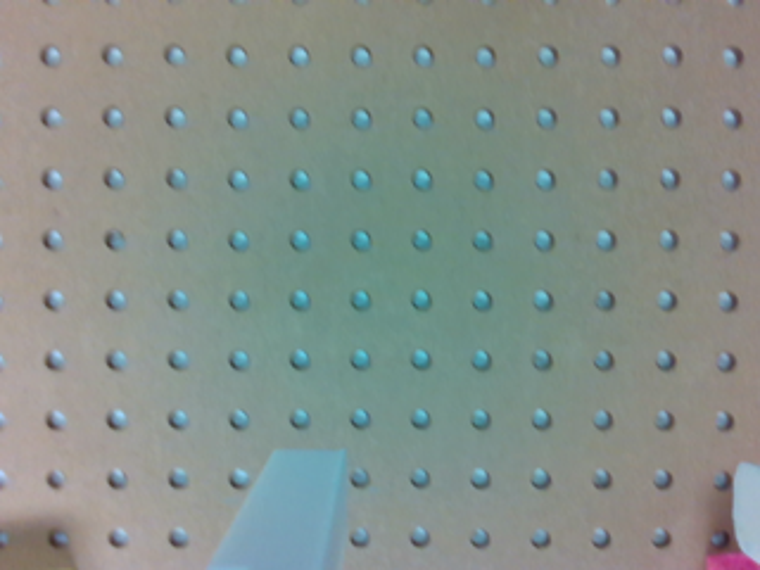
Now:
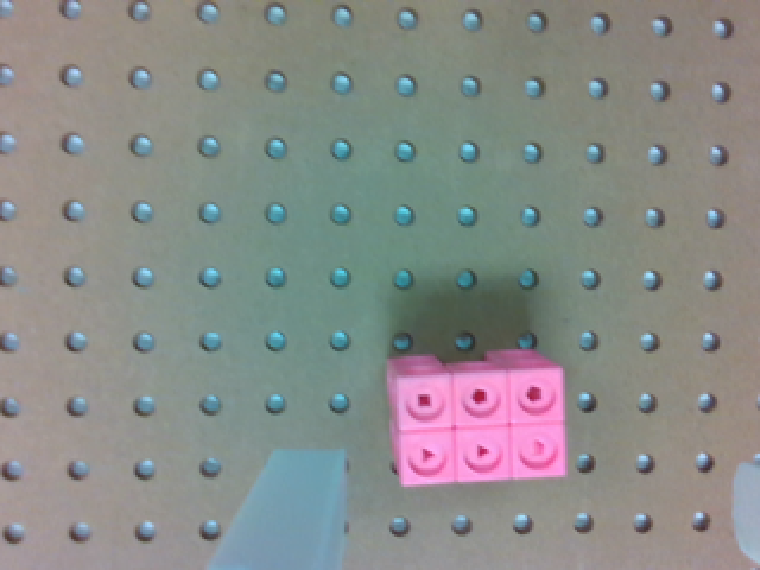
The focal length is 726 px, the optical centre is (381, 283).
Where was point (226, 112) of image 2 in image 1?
[560, 331]
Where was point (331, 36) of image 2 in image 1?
[658, 260]
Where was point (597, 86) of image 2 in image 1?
out of view
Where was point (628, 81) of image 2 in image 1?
out of view
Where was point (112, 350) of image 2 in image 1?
[453, 547]
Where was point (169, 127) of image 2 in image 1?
[508, 345]
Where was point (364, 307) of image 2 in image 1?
[686, 509]
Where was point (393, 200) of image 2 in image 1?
[714, 409]
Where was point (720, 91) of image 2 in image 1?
out of view
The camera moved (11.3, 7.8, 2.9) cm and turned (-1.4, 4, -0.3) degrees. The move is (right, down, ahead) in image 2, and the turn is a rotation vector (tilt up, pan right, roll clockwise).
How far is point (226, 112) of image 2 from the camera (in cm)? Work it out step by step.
Same point in image 1: (560, 331)
Lens distortion: small
With the camera's turn undone = (560, 331) rotated by (1.4, -4, 0.3) degrees = (507, 313)
Parallax in x = 507 − 226 = 281 px
Pixels from centre = 507 − 381 = 126 px
Depth = (focal length × move right − pixels from centre × move ahead) / parallax = (726 × 11.3 − 126 × 2.9) / 281 = (8203.8 − 365.4) / 281 = 7838.4 / 281 = 27.9 cm
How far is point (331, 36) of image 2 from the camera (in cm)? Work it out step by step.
Same point in image 1: (658, 260)
Lens distortion: small
With the camera's turn undone = (658, 260) rotated by (1.4, -4, 0.3) degrees = (602, 244)
Parallax in x = 602 − 331 = 271 px
Pixels from centre = 602 − 381 = 221 px
Depth = (focal length × move right − pixels from centre × move ahead) / parallax = (726 × 11.3 − 221 × 2.9) / 271 = (8203.8 − 640.9) / 271 = 7562.9 / 271 = 27.9 cm
